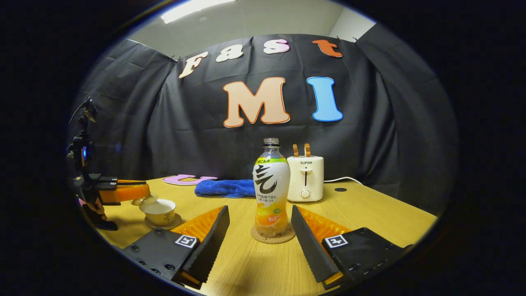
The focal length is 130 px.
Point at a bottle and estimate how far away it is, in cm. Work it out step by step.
Pixel: (271, 173)
Opposite edges: (254, 187), (288, 187)
Size in the image = 288 − 254 = 34 px
Actual size ≈ 5.6 cm
Distance = focal length × actual size / size in the image = 130 × 5.6 / 34 = 21.4 cm
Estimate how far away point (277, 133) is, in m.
0.750
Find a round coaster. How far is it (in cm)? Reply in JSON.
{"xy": [287, 235], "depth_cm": 22.1}
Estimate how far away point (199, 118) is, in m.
0.843
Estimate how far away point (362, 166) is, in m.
0.658
